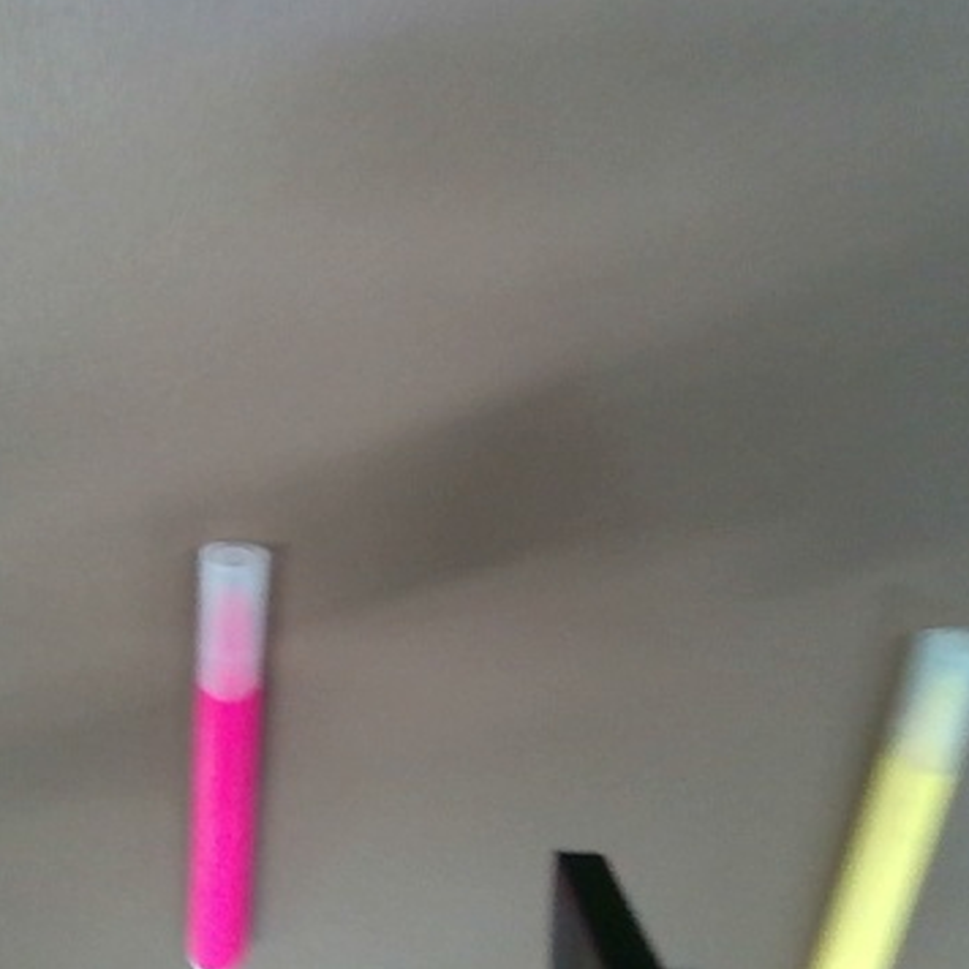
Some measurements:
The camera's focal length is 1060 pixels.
**Question:** Locate a yellow pen with one point. Answer "NOT_FOUND" if you can't see it.
**Answer:** (894, 831)

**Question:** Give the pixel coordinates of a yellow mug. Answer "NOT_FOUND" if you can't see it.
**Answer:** NOT_FOUND

